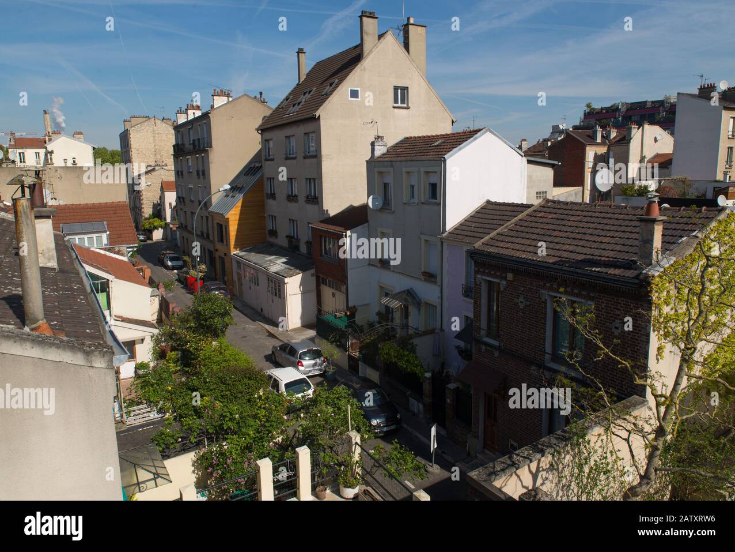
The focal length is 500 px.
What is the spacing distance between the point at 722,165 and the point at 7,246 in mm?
51958

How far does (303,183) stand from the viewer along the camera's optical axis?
3075 cm

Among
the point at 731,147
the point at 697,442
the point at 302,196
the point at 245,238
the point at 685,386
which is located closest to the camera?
the point at 697,442

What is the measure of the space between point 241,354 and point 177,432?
770 cm

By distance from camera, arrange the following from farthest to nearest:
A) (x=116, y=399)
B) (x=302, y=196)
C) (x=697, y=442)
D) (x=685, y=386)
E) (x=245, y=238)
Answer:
(x=245, y=238) → (x=302, y=196) → (x=116, y=399) → (x=685, y=386) → (x=697, y=442)

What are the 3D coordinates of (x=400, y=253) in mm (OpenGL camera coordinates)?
(1525, 1034, -23009)

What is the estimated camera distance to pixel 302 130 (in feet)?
98.9

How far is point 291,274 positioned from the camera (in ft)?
92.0

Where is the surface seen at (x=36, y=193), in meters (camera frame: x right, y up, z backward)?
(-6.98, 1.74, -10.59)

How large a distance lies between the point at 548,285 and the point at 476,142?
9472mm

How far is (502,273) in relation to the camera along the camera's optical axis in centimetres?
1443

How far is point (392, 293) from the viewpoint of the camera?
23573 millimetres

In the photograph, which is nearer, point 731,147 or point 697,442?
point 697,442

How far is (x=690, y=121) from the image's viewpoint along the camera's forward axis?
4508cm

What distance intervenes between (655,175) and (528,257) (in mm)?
44801

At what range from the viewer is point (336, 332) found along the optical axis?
78.4 feet

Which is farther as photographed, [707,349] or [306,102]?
[306,102]

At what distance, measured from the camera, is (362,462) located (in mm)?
11852

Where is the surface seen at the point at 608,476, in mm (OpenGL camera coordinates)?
(4418, -3674, -9144)

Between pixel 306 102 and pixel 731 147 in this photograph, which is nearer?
pixel 306 102

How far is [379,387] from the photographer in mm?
20107

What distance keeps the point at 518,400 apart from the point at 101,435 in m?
10.9

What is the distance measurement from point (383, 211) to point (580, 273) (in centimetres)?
1283
